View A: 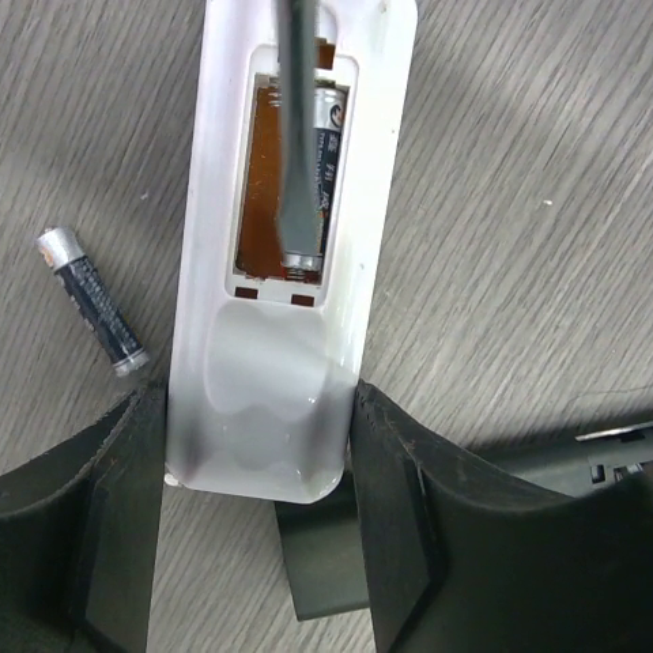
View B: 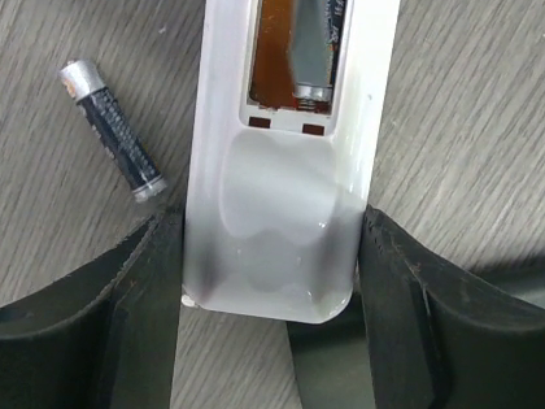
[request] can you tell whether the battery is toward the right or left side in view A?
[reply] left
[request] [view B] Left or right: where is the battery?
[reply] left
